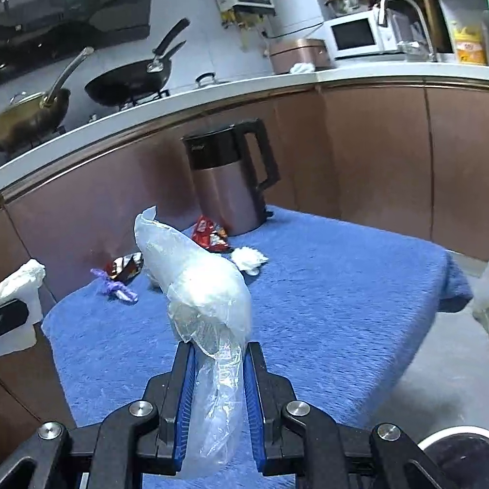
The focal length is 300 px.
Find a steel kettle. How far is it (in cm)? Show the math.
Location: (230, 191)
Edge pixels: (195, 189), (278, 167)
Size in the image = sqrt((278 - 195)^2 + (189 - 167)^2) = 86 px
Real size: about 18.6 cm
Depth = focal length * real size / size in the image = 300 * 18.6 / 86 = 64.9 cm
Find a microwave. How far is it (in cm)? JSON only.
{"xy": [348, 36], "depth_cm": 109.3}
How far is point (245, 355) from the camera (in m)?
0.106
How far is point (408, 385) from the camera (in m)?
0.674
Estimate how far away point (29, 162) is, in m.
0.499
